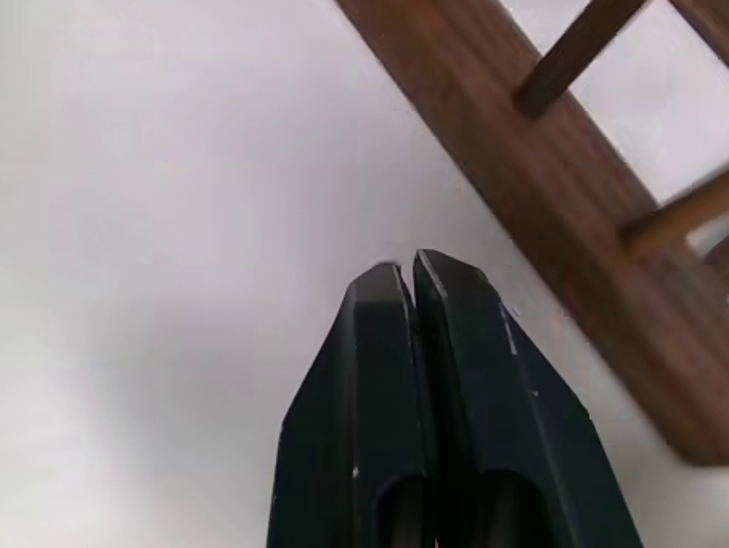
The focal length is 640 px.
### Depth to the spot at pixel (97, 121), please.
133 millimeters

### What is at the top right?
It is part of a brown rack-like frame with round pegs.

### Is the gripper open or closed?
The gripper looks closed, with its two fingers nearly touching.

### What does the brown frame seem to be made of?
Dark brown wood

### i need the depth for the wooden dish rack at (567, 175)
137 millimeters

